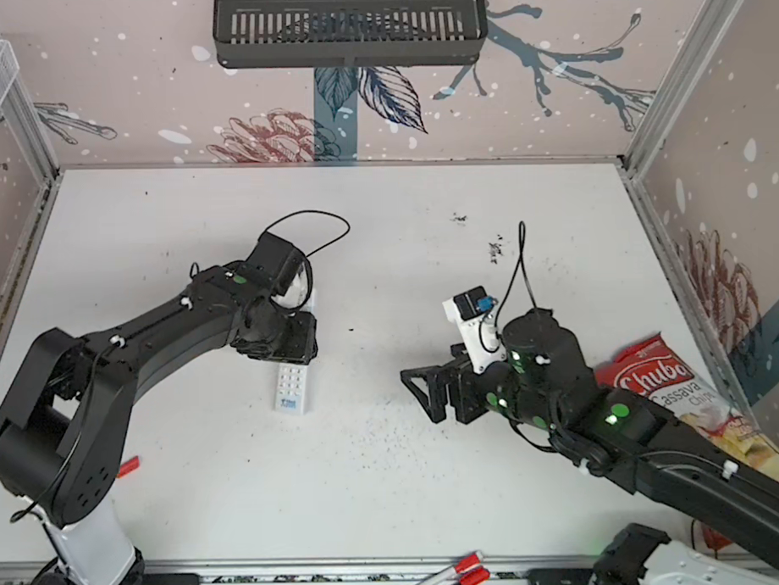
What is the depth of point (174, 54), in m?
1.11
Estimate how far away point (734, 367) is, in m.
0.99
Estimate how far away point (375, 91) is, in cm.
117.6
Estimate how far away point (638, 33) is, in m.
1.06
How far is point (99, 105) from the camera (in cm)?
119.9
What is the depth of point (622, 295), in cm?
104.6
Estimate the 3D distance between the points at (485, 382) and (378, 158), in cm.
66.6
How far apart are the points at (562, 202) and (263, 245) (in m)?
0.70
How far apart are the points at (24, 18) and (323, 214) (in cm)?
66.0
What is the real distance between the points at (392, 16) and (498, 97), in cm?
26.2
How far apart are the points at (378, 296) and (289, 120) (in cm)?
40.1
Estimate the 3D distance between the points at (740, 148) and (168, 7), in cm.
94.8
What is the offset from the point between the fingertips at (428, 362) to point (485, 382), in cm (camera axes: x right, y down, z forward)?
4.4, -0.2, -10.8
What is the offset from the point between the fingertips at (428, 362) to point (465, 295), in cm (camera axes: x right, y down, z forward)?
2.4, -10.0, -9.9
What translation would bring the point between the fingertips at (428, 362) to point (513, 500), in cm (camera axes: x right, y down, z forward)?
12.1, 19.3, 2.7
